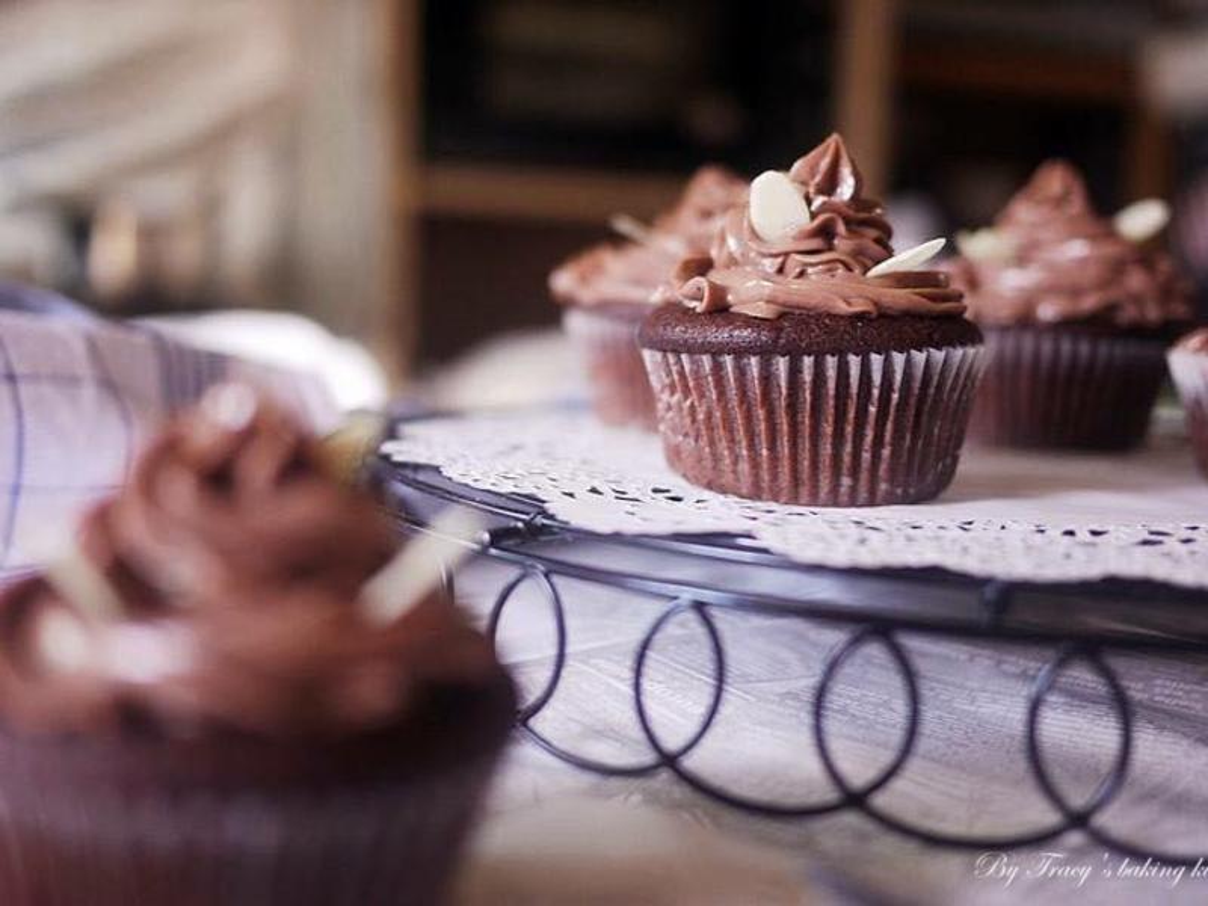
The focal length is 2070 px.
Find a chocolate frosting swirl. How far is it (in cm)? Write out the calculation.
Pixel: (811, 255)
Opposite edges: (675, 271), (941, 274)
Apparent size = sqrt((941 - 675)^2 + (274 - 271)^2) = 266 px
Real size: about 5.3 cm
Distance from the camera = focal length * real size / apparent size = 2070 * 5.3 / 266 = 41.2 cm
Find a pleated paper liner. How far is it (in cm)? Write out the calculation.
Pixel: (817, 422)
Opposite edges: (660, 422), (965, 425)
Apparent size = sqrt((965 - 660)^2 + (425 - 422)^2) = 305 px
Real size: about 6.0 cm
Distance from the camera = focal length * real size / apparent size = 2070 * 6.0 / 305 = 40.7 cm
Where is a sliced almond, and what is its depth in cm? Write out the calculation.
Pixel: (420, 567)
Opposite edges: (366, 616), (479, 514)
Apparent size = sqrt((479 - 366)^2 + (616 - 514)^2) = 152 px
Real size: about 2.1 cm
Distance from the camera = focal length * real size / apparent size = 2070 * 2.1 / 152 = 28.6 cm
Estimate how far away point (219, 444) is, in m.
0.287
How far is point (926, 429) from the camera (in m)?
0.410
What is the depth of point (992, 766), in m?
0.354
